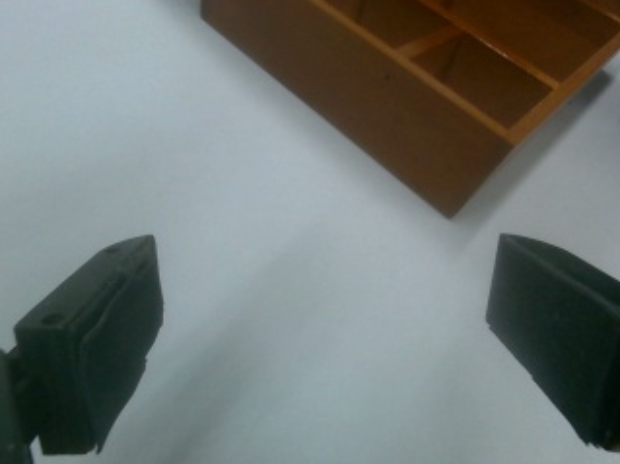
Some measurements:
Give me the range from the camera to the wooden box @ (455, 105). Tell me briefly.
The wooden box @ (455, 105) is at a depth of 18.2cm.
Distance, the wooden box @ (455, 105) to the point at (261, 303)? Tell me briefly.
A straight line from the wooden box @ (455, 105) to the point at (261, 303) would be 11.6cm long.
Distance to the point at (405, 187) exceeds distance to the point at (438, 92) by how much? Tell me briefly.
From the camera, the point at (405, 187) is more distant than the point at (438, 92) by 3.5cm.
